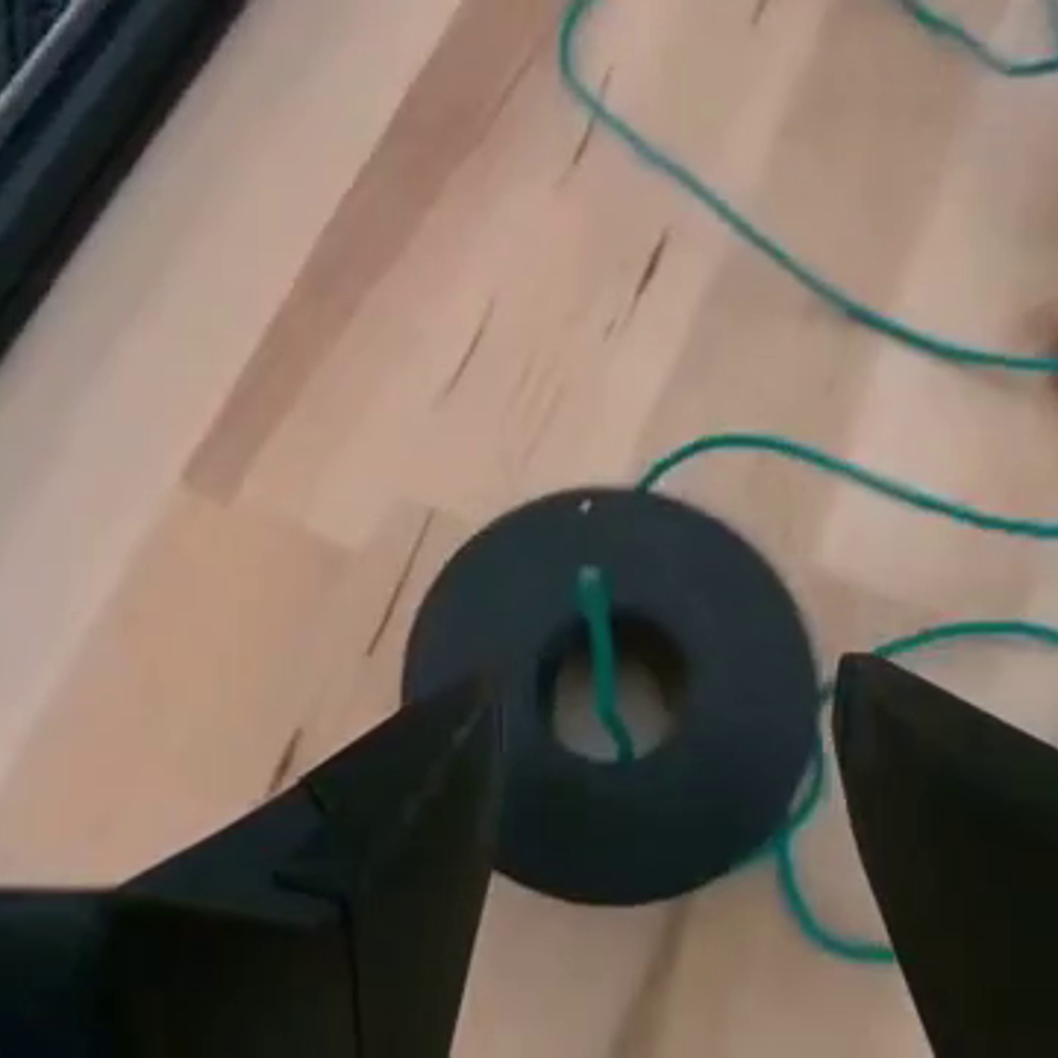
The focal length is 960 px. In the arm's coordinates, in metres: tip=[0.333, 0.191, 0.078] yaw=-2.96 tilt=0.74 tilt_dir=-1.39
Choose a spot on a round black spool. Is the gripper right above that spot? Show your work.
Round black spool: pixel (609, 697)
Going straight down, the gripper lands at: (663, 762)
Offset right in the image ≈ -0.009 m
Offset up in the image ≈ 0.012 m
Image right, in the arm's axes = (cos(yaw), sin(yaw)) = (cos(-2.96), sin(-2.96)) = (-0.984, -0.181)
Image up, in the arm's axes = (-sin(yaw), cos(yaw)) = (0.181, -0.984)
Move = offset right × image right + offset up × image up = -0.009 × (-0.984, -0.181) + 0.012 × (0.181, -0.984) = (0.011, -0.010) m
New position = tip + move = (0.333, 0.191) + (0.011, -0.010) = (0.344, 0.181) m
Distance to move = √(0.011² + (-0.010)²) = 0.015 m
Lined up (within 0.02 m)? 0.015 < 0.02, so yes
